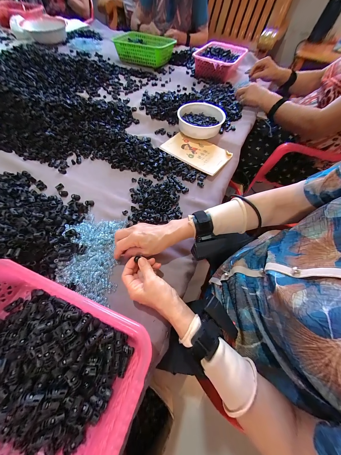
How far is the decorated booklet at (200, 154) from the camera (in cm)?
52.0
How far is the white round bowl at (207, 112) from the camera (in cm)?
56.6
